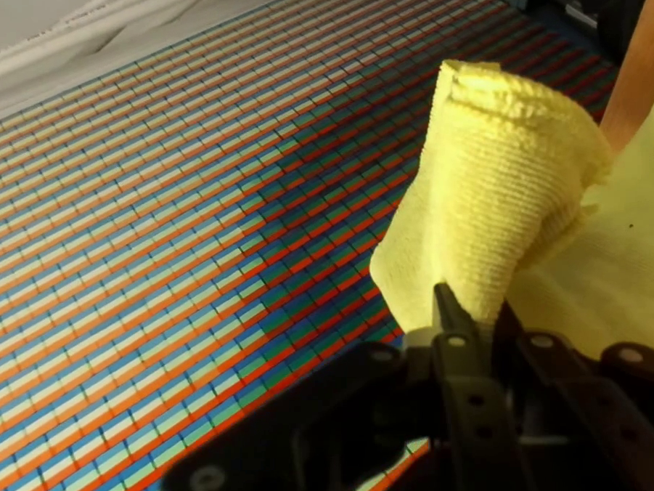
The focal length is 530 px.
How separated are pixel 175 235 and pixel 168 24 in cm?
69.8

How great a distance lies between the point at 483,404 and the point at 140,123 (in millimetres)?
1176

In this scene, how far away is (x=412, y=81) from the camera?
1.135 m

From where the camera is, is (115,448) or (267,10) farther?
(267,10)

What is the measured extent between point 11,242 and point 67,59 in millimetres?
575

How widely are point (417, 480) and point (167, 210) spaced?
97.0 centimetres

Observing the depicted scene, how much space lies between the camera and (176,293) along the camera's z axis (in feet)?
2.937

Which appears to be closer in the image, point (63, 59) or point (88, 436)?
point (88, 436)

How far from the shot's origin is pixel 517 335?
0.424 feet

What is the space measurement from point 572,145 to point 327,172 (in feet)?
2.861

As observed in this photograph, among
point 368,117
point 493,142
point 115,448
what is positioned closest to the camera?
point 493,142

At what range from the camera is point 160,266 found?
3.054 feet

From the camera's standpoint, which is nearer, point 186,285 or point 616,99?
point 616,99

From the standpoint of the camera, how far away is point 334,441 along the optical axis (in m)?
0.105

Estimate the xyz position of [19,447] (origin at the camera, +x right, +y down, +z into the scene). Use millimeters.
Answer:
(-427, 282, 784)

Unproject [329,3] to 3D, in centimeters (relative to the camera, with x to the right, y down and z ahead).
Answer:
(0.7, -61.0, 135.1)

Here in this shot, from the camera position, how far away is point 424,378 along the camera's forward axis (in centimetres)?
11.9

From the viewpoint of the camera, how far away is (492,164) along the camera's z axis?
145 millimetres

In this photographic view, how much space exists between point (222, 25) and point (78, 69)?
1.153ft

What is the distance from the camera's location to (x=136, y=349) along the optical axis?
84.5cm

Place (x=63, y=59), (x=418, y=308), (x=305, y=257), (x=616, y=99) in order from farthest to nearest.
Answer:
(x=63, y=59)
(x=305, y=257)
(x=616, y=99)
(x=418, y=308)

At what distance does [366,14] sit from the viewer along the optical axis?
1.306m

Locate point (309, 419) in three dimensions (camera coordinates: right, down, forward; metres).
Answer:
(-0.003, 0.032, 0.099)
